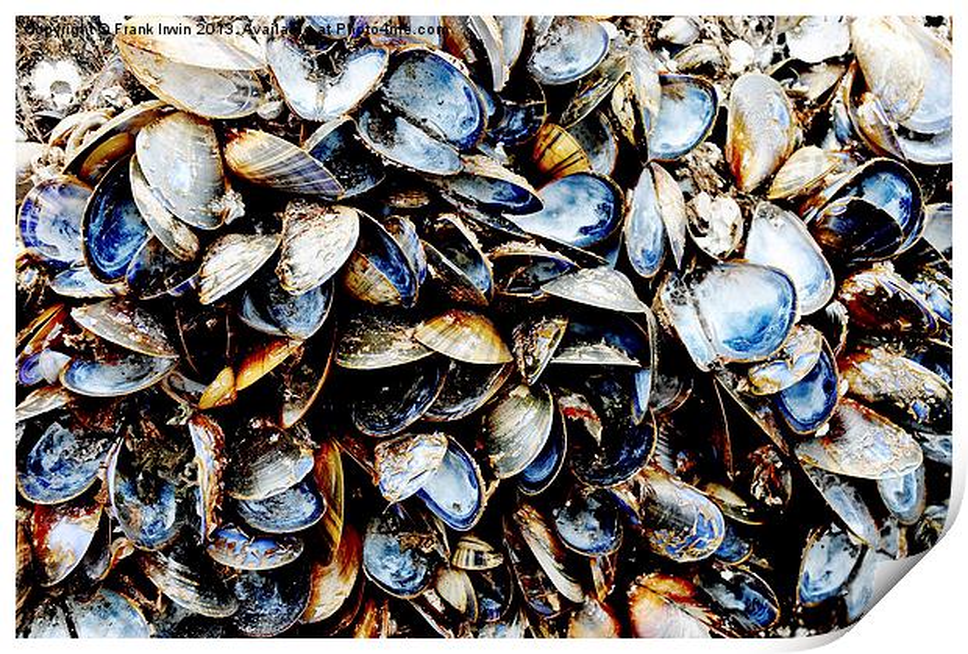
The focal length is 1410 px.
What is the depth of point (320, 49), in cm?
56.4
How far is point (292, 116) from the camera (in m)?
0.571
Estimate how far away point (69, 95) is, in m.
0.587
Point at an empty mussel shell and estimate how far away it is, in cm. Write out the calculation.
Location: (191, 67)
Edge pixels: (119, 33), (261, 100)
Size in the image = √((261 − 119)² + (100 − 33)²) = 157 px
True size ≈ 6.2 cm
Distance = focal length × true size ÷ size in the image = 1410 × 6.2 ÷ 157 = 55.7 cm
